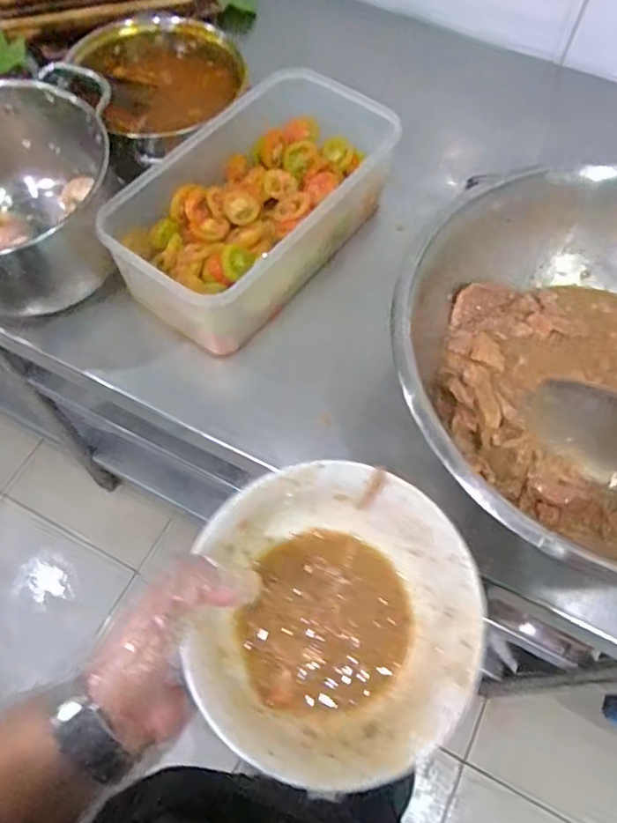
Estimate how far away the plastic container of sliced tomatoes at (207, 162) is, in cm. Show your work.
Endpoints: (142, 306), (363, 95)
Real size ≈ 30.7 cm
Size in the image = sqrt((363 - 142)^2 + (306 - 95)^2) = 306 px
Focal length ≈ 580 px
Depth = focal length * real size / size in the image = 580 * 30.7 / 306 = 58.2 cm
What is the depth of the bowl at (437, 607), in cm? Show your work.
Endpoints: (331, 459), (331, 794)
Real size ≈ 19.9 cm
Size in the image = 794 - 459 = 335 px
Depth = focal length * real size / size in the image = 580 * 19.9 / 335 = 34.5 cm
